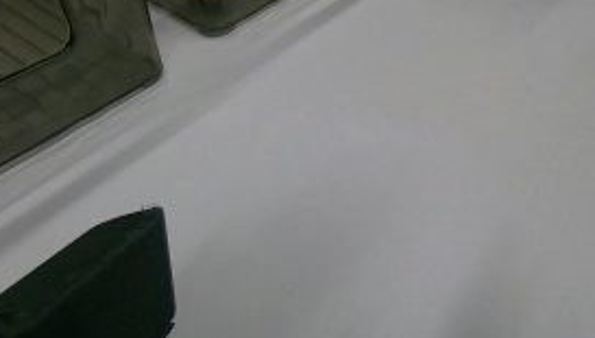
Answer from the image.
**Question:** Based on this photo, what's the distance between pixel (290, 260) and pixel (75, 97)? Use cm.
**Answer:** A straight line from pixel (290, 260) to pixel (75, 97) would be 10.5 cm long.

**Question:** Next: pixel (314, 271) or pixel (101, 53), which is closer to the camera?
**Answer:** In the depth comparison of pixel (314, 271) and pixel (101, 53), the closer one is pixel (314, 271).

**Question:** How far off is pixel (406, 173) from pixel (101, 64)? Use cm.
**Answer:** Measured point to point, pixel (101, 64) and pixel (406, 173) are 12.8 cm apart.

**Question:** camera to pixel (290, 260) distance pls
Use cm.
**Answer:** The depth of pixel (290, 260) is 16.7 cm.

